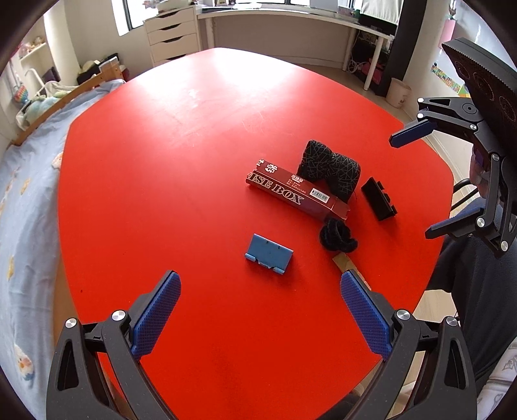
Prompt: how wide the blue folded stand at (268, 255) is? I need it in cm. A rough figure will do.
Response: About 2 centimetres

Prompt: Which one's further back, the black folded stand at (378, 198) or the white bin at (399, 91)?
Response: The white bin

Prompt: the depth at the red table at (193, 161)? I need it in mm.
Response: About 201 millimetres

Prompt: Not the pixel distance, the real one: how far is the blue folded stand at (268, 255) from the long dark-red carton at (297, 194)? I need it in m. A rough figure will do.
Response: About 0.06 metres

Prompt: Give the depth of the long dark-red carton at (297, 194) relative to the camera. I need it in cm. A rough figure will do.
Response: About 17 centimetres

